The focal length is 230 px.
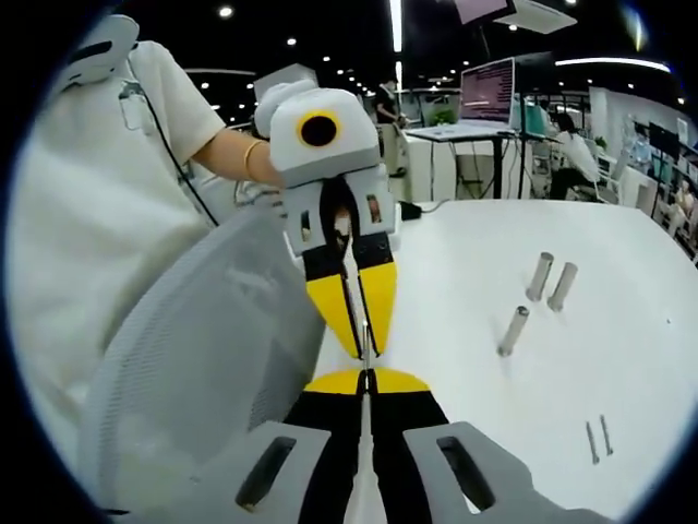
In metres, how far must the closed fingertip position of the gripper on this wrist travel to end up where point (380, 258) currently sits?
0.067

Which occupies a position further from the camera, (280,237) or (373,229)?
(280,237)

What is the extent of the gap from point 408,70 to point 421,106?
103.7 centimetres

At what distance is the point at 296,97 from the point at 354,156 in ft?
0.204

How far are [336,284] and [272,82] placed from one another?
494.5cm

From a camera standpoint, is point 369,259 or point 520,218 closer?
point 369,259

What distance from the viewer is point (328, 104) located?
0.112m

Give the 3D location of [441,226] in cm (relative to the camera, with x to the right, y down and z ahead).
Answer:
(15.9, -8.0, 43.4)

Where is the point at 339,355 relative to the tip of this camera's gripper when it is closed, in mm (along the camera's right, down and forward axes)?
(-27, 34, 113)

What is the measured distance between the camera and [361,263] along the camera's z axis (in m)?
0.128

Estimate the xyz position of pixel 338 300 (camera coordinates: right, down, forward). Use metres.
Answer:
(-0.012, 0.018, 0.120)

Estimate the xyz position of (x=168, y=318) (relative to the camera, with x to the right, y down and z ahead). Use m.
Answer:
(-0.172, 0.046, 0.150)

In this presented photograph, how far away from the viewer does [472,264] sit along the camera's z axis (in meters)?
0.323

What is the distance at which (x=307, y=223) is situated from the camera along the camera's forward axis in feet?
0.497

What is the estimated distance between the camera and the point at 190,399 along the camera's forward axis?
137mm

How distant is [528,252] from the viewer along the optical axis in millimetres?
318

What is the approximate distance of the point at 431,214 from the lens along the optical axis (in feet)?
1.581

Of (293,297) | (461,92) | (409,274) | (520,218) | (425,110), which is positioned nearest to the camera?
(293,297)

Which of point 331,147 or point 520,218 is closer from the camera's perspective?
point 331,147

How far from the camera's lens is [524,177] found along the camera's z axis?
5.150 feet

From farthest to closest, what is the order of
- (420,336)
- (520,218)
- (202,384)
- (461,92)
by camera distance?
(461,92) → (520,218) → (420,336) → (202,384)

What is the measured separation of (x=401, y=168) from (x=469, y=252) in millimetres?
3619

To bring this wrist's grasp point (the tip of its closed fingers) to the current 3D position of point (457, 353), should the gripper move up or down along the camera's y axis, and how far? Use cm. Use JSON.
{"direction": "down", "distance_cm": 2.8}

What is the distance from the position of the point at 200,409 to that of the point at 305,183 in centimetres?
21.9

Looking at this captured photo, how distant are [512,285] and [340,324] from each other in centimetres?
26.8

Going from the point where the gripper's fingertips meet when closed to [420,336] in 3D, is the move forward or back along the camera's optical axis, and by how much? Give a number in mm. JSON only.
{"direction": "forward", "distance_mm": 114}

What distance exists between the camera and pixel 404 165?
3.513m
